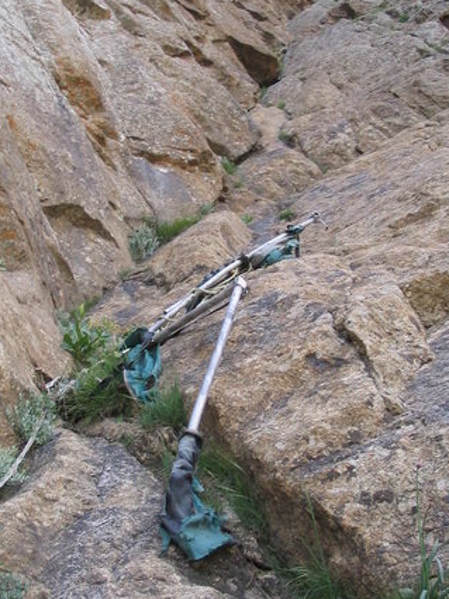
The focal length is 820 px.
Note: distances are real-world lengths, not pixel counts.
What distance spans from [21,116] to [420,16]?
40.3 feet

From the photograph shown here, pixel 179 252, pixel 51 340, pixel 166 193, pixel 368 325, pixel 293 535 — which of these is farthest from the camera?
pixel 166 193

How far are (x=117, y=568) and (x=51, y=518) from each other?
1.86ft

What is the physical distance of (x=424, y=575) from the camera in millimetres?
3569

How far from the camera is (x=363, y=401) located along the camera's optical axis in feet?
15.3

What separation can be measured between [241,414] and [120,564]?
1.23 m

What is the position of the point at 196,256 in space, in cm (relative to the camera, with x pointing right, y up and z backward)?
(-30, 45, -861)

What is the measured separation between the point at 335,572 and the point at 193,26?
15.1m

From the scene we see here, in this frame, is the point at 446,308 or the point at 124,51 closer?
the point at 446,308

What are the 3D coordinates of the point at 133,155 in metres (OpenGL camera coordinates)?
(-1.26, 1.99, -11.20)

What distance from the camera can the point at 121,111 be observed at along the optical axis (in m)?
11.7

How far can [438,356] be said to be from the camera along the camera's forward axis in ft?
16.6

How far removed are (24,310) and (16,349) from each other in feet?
2.78

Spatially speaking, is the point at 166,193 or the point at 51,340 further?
the point at 166,193

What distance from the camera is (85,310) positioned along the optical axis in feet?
26.3

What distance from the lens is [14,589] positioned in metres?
3.79

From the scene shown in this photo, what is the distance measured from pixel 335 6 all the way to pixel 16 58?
1581 centimetres

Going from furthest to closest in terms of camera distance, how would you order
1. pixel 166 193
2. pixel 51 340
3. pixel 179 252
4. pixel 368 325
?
pixel 166 193, pixel 179 252, pixel 51 340, pixel 368 325

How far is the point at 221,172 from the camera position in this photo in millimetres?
12222

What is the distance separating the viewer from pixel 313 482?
4.23 metres

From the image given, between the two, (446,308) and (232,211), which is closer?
(446,308)

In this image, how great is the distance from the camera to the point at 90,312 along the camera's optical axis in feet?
26.3

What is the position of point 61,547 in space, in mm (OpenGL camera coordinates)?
(-850, -1292, -4254)
